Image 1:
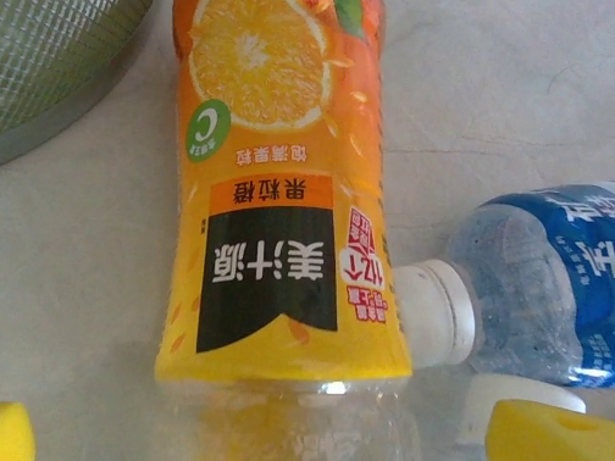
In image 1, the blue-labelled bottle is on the right.
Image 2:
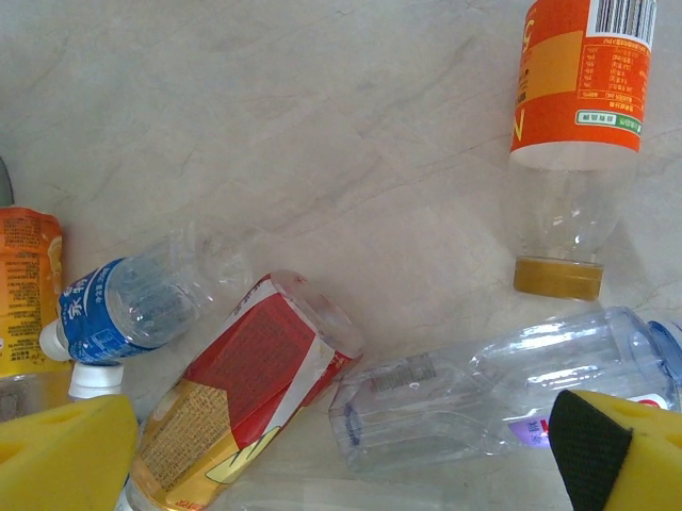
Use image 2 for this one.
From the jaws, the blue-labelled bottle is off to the left as seen in the photo.
